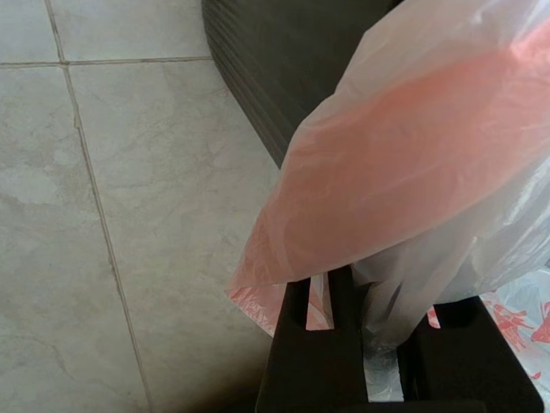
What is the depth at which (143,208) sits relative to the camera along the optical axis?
39.3 centimetres

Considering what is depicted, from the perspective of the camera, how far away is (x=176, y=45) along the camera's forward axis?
0.34 metres

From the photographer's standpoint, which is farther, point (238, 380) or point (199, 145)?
point (238, 380)

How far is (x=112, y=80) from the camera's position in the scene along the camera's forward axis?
34.1cm

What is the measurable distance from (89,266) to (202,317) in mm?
123

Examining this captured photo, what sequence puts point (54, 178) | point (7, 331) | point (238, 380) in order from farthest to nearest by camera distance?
point (238, 380) > point (7, 331) > point (54, 178)

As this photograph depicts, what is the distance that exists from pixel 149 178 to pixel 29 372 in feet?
0.75

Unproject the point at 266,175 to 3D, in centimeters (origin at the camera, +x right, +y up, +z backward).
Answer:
(-0.7, 2.9, -41.6)

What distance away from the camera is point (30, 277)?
395mm

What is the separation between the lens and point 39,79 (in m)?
0.33

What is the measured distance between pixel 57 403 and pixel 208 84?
35.8 centimetres

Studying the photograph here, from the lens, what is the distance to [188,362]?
1.613 feet

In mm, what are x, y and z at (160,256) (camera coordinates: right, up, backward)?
(-105, -46, -418)

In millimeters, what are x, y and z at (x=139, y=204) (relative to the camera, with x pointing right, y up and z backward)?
(-115, 1, -390)

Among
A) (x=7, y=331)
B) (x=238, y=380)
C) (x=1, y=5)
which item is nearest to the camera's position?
(x=1, y=5)

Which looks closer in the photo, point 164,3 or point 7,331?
point 164,3

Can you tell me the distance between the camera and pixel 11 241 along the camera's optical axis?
14.85 inches

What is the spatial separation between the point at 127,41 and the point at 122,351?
297 millimetres

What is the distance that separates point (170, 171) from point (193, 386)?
10.55 inches

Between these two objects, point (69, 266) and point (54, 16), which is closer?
point (54, 16)

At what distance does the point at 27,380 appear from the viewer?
0.44 meters

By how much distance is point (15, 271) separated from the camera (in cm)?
38.9

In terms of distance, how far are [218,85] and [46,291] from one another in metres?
0.23
